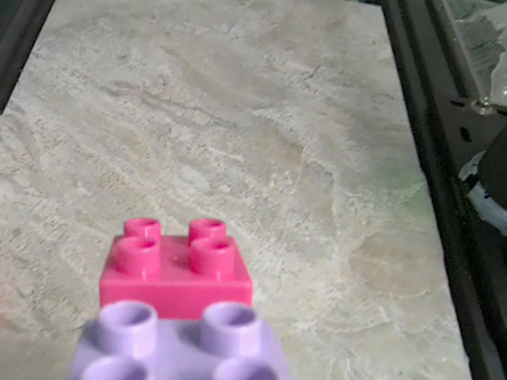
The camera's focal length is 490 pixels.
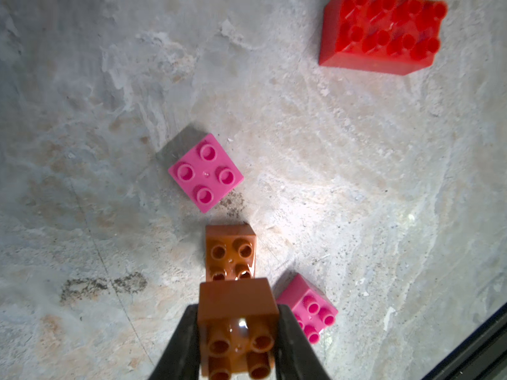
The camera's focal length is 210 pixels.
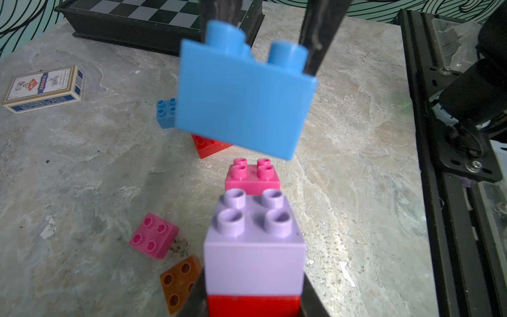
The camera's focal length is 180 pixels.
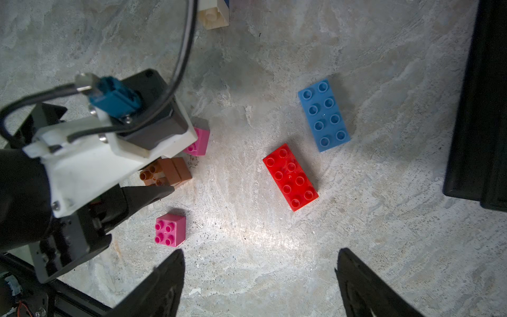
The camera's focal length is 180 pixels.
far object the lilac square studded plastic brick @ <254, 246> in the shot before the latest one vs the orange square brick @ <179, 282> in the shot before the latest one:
The orange square brick.
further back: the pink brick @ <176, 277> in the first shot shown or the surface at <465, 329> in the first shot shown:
The surface at <465, 329> in the first shot shown.
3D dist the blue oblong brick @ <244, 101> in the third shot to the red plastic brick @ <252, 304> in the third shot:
2.3 inches.
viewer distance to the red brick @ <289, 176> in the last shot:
7.4 inches.
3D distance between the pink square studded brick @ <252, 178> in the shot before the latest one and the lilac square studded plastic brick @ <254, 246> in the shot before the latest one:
1.6 inches.
